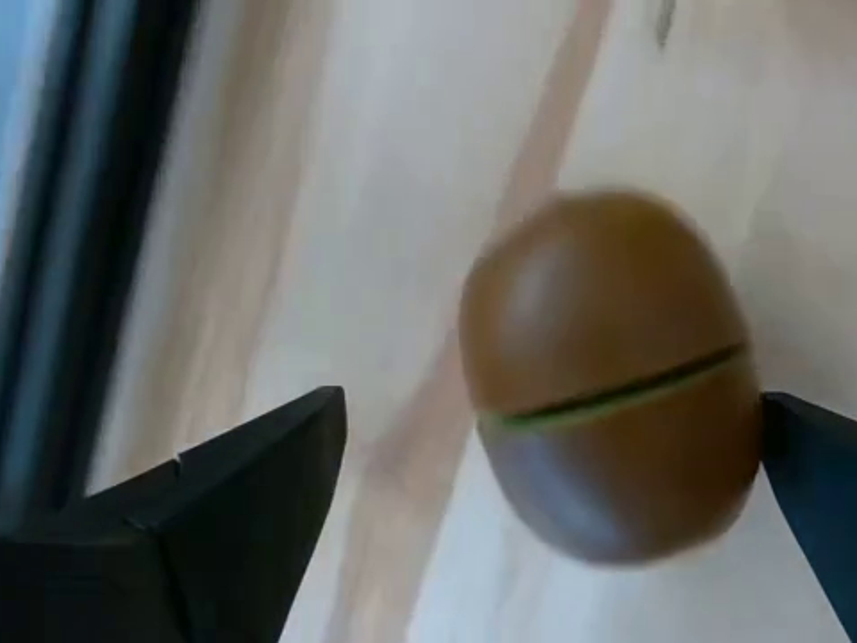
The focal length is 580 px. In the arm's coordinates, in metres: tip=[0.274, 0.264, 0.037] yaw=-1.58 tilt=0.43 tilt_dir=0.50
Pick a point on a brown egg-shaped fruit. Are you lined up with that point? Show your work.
Brown egg-shaped fruit: pixel (609, 374)
Spot straight below the gripper: (559, 426)
Gap right in the picture ≈ 0.010 m
Gap up in the picture ≈ 0.010 m
Picture right, in the arm's axes = (cos(yaw), sin(yaw)) = (cos(-1.58), sin(-1.58)) = (-0.009, -1.000)
Picture up, in the arm's axes = (-sin(yaw), cos(yaw)) = (1.000, -0.009)
Move = gap right * picture right + gap up * picture up = 0.010 * (-0.009, -1.000) + 0.010 * (1.000, -0.009) = (0.010, -0.010) m
Goal = tip + move = (0.274, 0.264) + (0.010, -0.010) = (0.284, 0.254) m
Distance to move = sqrt(0.010^2 + (-0.010)^2) = 0.014 m
Lined up (within 0.02 m)? 0.014 < 0.02, so yes
